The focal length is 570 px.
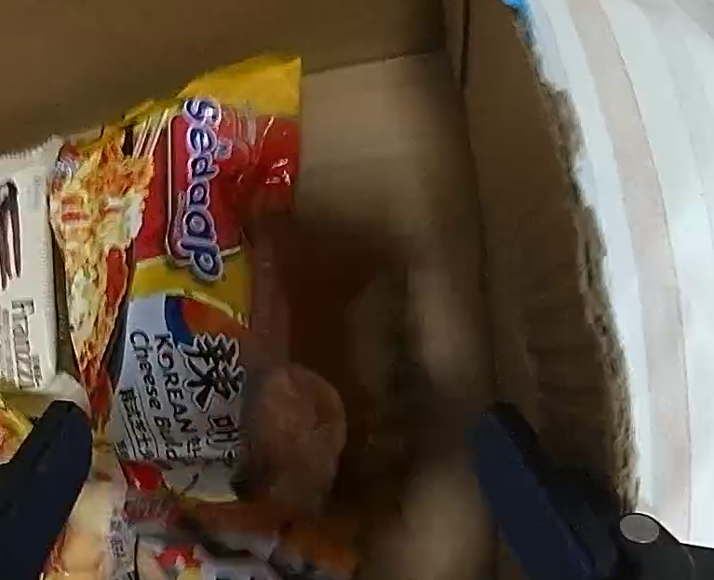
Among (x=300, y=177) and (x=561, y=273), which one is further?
(x=300, y=177)

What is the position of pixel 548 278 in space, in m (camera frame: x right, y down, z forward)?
(0.043, -0.002, 0.124)

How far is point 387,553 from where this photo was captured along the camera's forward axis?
0.656 feet

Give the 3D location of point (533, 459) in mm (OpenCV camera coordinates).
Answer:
(32, 30, 94)

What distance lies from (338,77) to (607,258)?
0.130 metres

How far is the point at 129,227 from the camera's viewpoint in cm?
20.2

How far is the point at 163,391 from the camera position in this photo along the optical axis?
19.9cm

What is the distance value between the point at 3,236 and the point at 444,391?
0.677ft

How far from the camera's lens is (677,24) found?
0.196m

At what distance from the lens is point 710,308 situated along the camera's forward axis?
188 millimetres

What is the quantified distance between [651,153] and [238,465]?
0.194 m

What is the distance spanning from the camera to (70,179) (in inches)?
8.85

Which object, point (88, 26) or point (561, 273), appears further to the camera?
point (88, 26)

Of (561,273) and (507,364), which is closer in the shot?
(561,273)

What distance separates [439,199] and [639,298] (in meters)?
0.085

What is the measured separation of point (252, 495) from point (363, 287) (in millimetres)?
87

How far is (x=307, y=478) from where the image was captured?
0.191 m

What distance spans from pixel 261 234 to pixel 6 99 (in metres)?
0.138

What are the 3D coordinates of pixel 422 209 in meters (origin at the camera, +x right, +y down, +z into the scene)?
(0.025, -0.030, 0.215)

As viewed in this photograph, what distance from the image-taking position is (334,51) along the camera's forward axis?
8.51 inches

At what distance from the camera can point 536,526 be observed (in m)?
0.086
